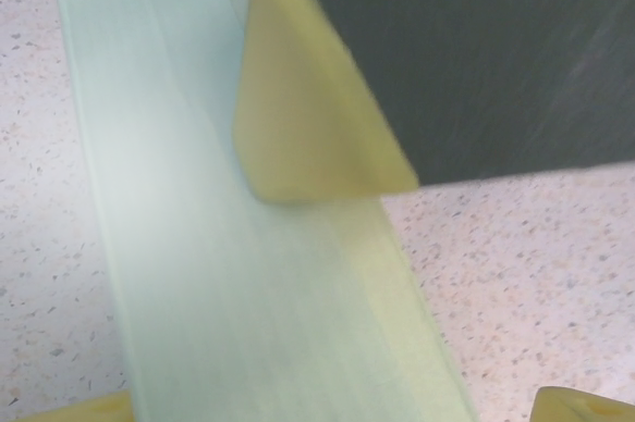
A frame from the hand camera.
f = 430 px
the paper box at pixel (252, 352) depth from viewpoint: 2.7 in
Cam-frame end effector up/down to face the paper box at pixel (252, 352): up
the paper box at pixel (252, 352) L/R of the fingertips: left
